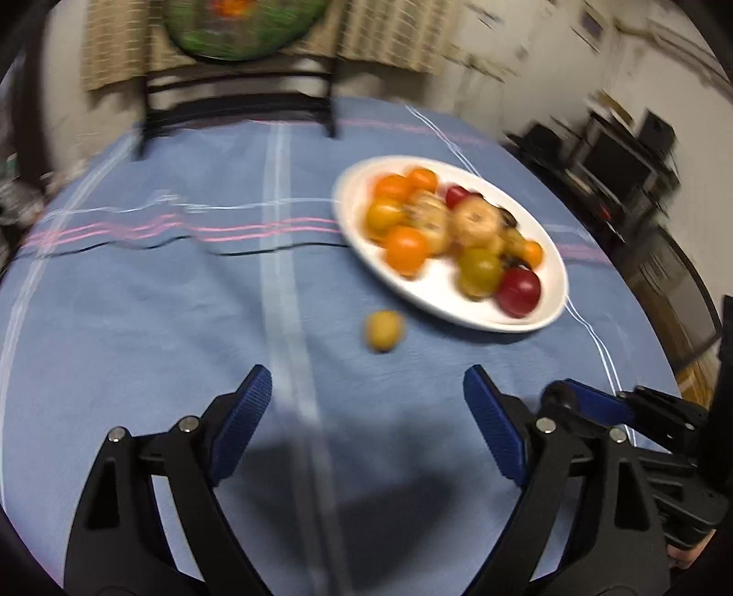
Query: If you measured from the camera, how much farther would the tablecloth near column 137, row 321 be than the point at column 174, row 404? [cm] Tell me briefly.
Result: The gap is 2.3 centimetres.
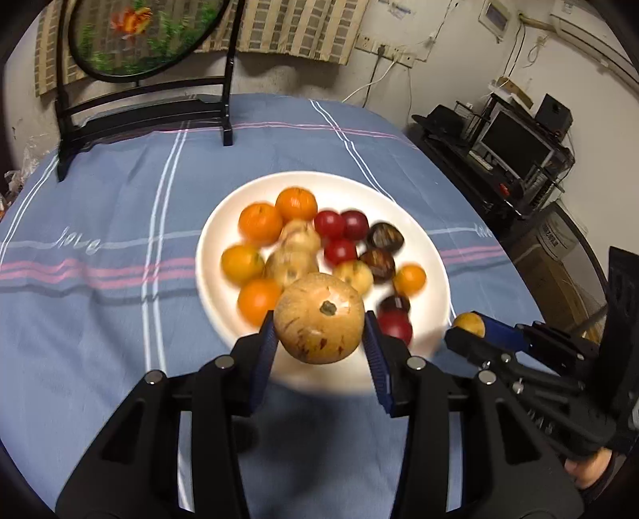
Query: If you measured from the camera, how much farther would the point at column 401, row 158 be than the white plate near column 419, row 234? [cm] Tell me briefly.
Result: The gap is 16.5 centimetres.
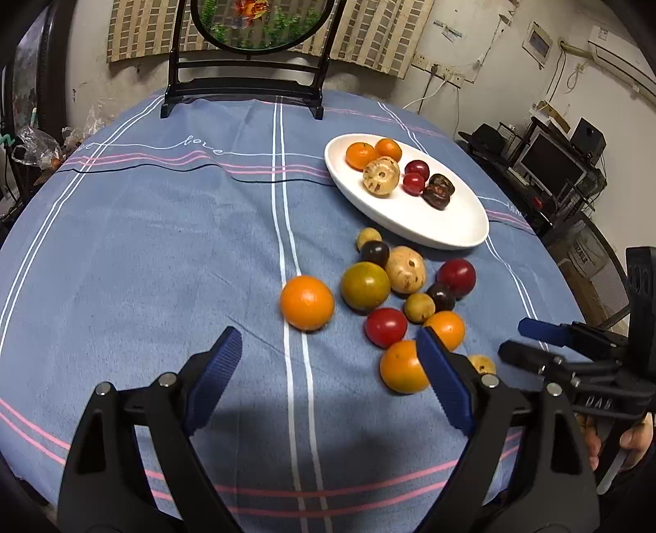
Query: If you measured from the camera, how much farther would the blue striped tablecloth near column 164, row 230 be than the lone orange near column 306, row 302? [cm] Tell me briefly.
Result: The gap is 3.8 centimetres.
